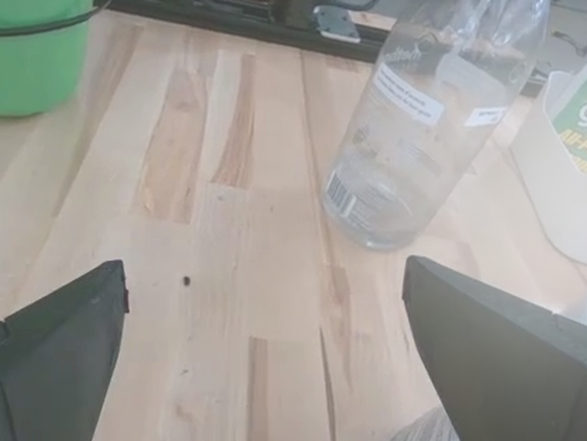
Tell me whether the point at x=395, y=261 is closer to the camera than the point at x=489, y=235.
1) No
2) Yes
2
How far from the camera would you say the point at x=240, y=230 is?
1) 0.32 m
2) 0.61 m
1
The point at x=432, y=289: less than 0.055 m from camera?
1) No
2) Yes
1
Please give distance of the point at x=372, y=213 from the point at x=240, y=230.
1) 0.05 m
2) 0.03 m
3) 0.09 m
3
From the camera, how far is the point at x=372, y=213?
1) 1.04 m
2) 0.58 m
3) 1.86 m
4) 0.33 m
4
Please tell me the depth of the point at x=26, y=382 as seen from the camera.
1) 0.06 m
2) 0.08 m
1
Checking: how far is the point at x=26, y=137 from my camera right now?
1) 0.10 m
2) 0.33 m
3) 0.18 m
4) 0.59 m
2
